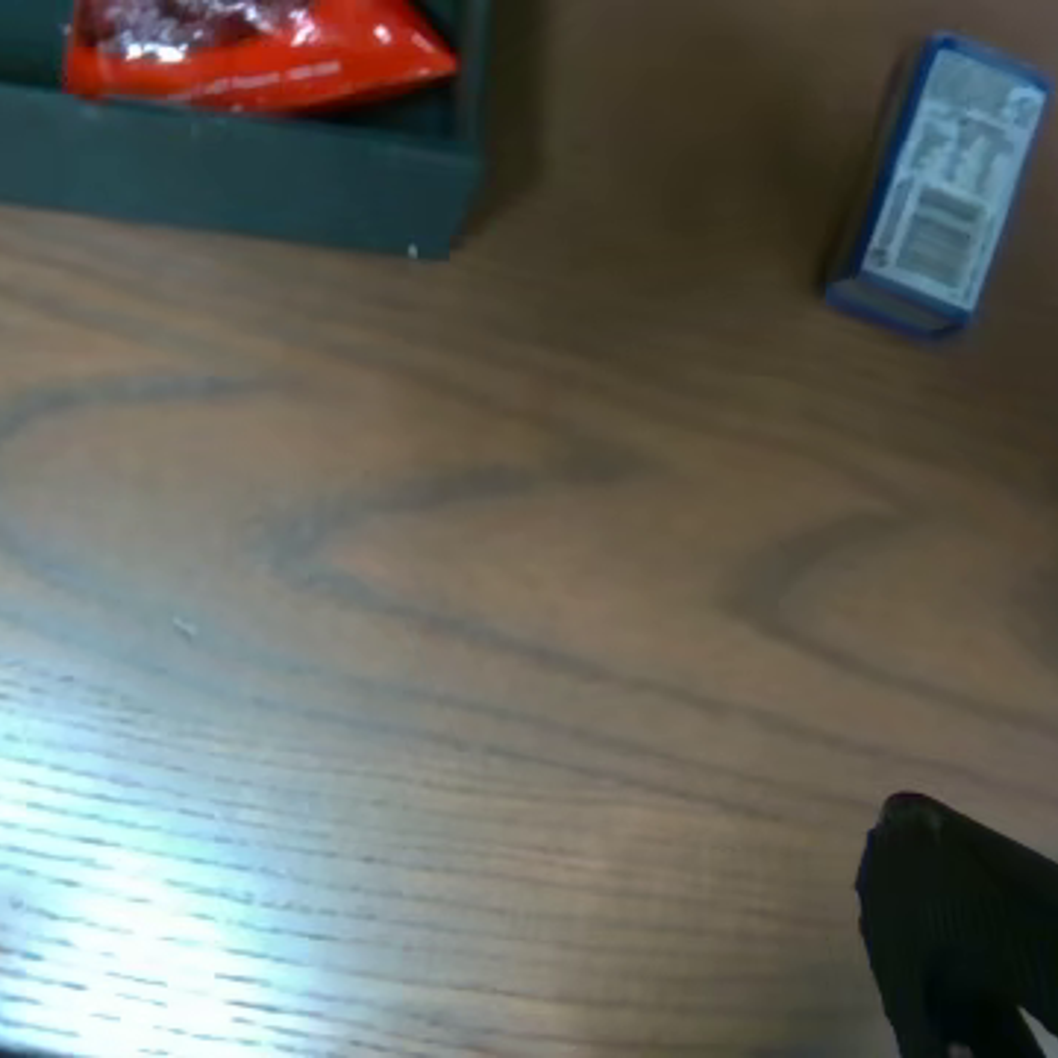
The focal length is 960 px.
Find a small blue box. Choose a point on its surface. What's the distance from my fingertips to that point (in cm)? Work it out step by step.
Where the fingertips would meet: at (391, 875), depth ≈ 9.5 cm
Small blue box: at (962, 127), depth ≈ 26.7 cm
Forward = object depth - fingertip depth = 26.7 - 9.5 = 17.2 cm
Right of the fingertips ≈ 16.1 cm
Down from the fingertips ≈ -14.7 cm
Straight-line distance = √(forward² + right² + down²) = √(17.2² + 16.1² + (-14.7)²) = 27.8 cm
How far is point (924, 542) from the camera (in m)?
0.29
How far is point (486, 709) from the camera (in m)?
0.28
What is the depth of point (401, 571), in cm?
27.6
